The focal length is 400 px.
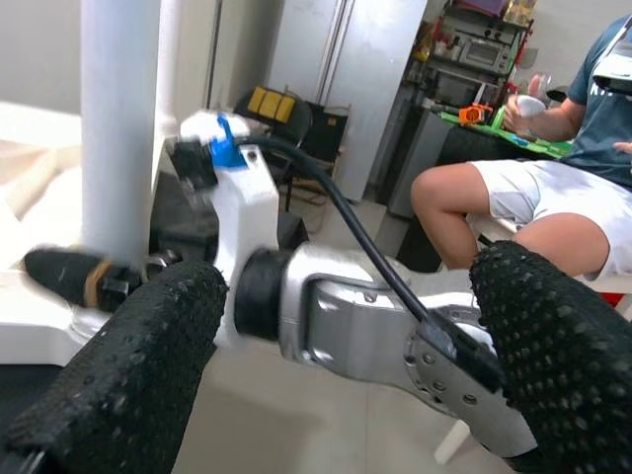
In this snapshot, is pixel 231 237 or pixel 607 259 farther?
pixel 607 259

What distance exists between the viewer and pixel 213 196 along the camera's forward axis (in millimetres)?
197

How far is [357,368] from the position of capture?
0.199m

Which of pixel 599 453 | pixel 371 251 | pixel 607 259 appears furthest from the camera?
pixel 607 259

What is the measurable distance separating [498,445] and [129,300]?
0.570 ft

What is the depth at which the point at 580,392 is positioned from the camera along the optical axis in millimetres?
64

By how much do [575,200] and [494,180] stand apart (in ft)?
0.611

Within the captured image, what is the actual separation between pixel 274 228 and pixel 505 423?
14.2 centimetres

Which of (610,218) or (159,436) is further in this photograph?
(610,218)

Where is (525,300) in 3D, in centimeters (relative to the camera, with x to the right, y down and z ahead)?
(4.1, 1.3, 7.9)

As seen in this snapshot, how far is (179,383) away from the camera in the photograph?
73 mm

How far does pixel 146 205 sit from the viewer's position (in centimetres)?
26.8

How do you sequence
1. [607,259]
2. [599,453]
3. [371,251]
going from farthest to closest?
1. [607,259]
2. [371,251]
3. [599,453]

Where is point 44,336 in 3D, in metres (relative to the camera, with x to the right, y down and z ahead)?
(-0.177, 0.064, 0.257)

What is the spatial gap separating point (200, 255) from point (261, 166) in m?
0.064

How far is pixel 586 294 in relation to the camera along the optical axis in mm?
73

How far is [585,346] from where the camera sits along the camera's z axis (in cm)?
6.4

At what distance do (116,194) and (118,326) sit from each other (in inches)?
8.31

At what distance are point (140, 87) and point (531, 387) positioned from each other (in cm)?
25.8

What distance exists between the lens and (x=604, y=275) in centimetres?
90.8

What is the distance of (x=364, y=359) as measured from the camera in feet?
0.645

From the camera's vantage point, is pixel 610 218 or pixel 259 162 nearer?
pixel 259 162

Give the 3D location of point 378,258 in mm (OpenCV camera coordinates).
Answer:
(28, 10, 191)
